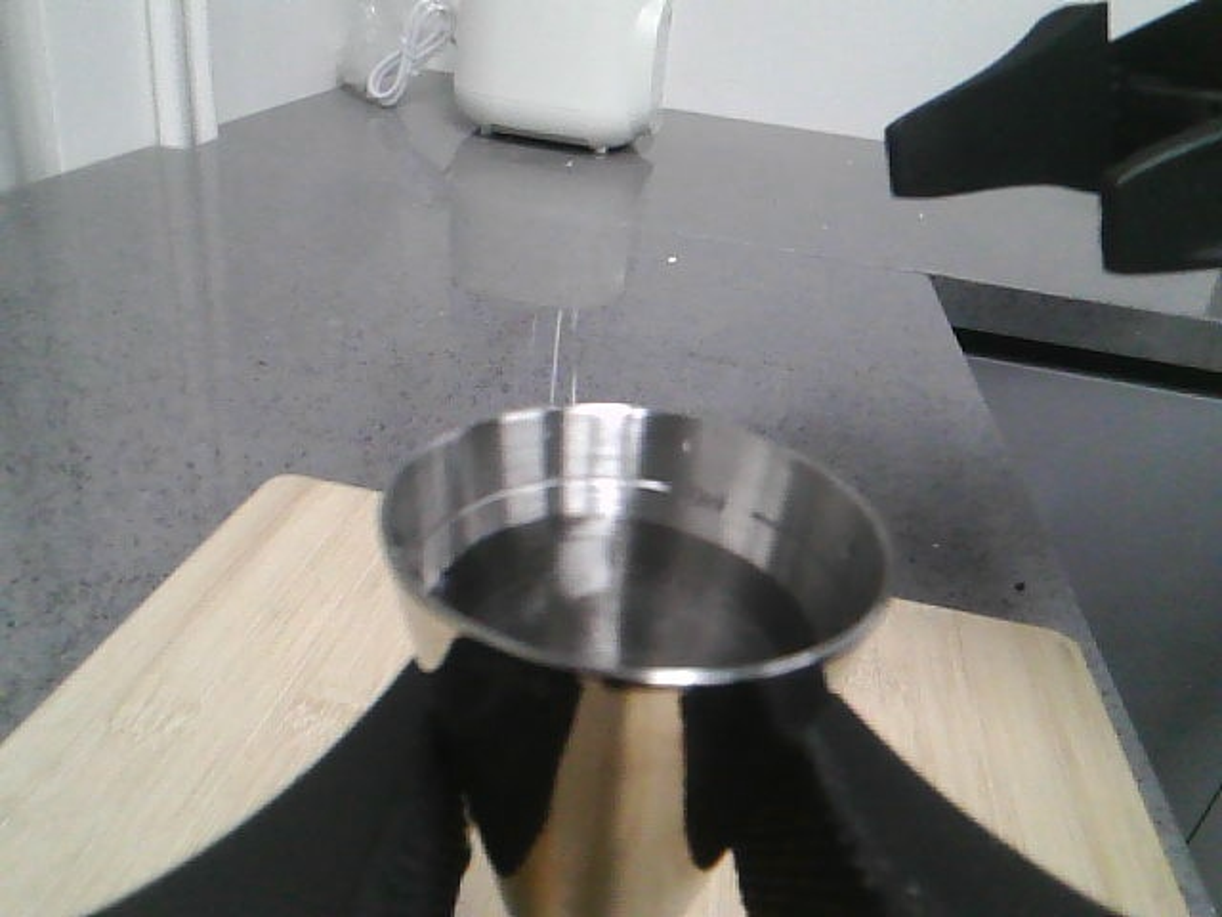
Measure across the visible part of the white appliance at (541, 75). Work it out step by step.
Real span ≈ 20.4 cm
Endpoints: (455, 75), (663, 75)
Span in pixels = 663 - 455 = 208 px
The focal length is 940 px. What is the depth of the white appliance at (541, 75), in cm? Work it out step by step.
Distance = focal length · real span / span in pixels = 940 · 20.4 / 208 = 92.2 cm
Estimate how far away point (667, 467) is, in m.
0.101
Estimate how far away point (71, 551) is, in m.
0.304
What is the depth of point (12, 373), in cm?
39.9
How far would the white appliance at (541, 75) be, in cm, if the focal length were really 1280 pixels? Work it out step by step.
Distance = focal length · real span / span in pixels = 1280 · 20.4 / 208 = 125.5 cm
